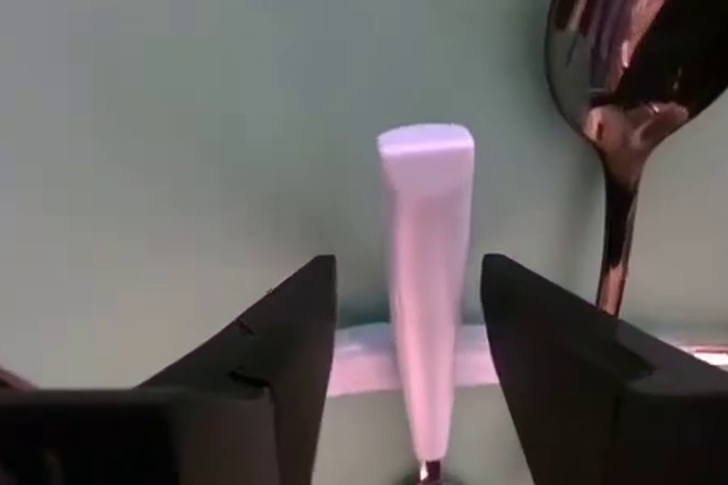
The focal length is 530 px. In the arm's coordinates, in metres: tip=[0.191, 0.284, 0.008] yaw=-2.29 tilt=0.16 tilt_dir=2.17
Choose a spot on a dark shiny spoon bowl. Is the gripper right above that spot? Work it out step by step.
Dark shiny spoon bowl: pixel (663, 5)
Where the gripper would land: (423, 284)
Offset right in the image ≈ 0.035 m
Offset up in the image ≈ 0.056 m
Image right, in the arm's axes = (cos(yaw), sin(yaw)) = (cos(-2.29), sin(-2.29)) = (-0.659, -0.752)
Image up, in the arm's axes = (-sin(yaw), cos(yaw)) = (0.752, -0.659)
Move = offset right * image right + offset up * image up = 0.035 * (-0.659, -0.752) + 0.056 * (0.752, -0.659) = (0.019, -0.063) m
Target = tip + move = (0.191, 0.284) + (0.019, -0.063) = (0.210, 0.221) m
Distance to move = sqrt(0.019^2 + (-0.063)^2) = 0.066 m
Lined up (within 0.02 m)? 0.066 >= 0.02, so no
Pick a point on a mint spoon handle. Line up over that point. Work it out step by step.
Mint spoon handle: pixel (426, 229)
Where the gripper would land: (423, 284)
Offset right in the image ≈ -0.001 m
Offset up in the image ≈ 0.019 m
Image right, in the arm's axes = (cos(yaw), sin(yaw)) = (cos(-2.29), sin(-2.29)) = (-0.659, -0.752)
Image up, in the arm's axes = (-sin(yaw), cos(yaw)) = (0.752, -0.659)
Move = offset right * image right + offset up * image up = -0.001 * (-0.659, -0.752) + 0.019 * (0.752, -0.659) = (0.015, -0.012) m
Target = tip + move = (0.191, 0.284) + (0.015, -0.012) = (0.206, 0.272) m
Distance to move = sqrt(0.015^2 + (-0.012)^2) = 0.019 m
Lined up already (within 0.02 m)? 0.019 < 0.02, so yes
